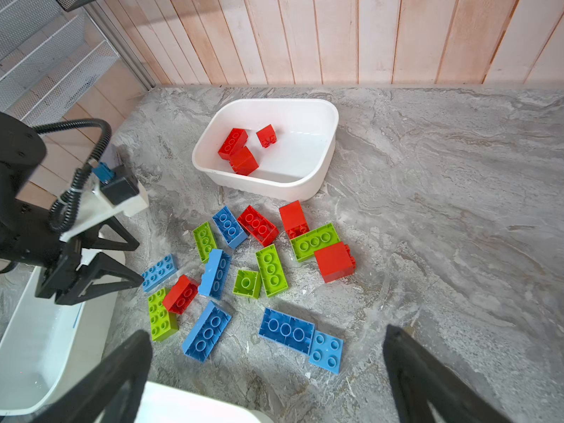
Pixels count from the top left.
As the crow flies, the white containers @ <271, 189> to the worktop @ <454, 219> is 0.239 metres.
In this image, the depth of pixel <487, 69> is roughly 0.404 metres.
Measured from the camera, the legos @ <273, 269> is 0.337 metres away.
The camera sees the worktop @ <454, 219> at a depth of 0.312 metres.
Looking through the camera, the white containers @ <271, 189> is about 0.355 metres away.
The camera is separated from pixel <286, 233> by 0.367 metres.
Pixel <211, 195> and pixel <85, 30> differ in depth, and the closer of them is pixel <211, 195>.
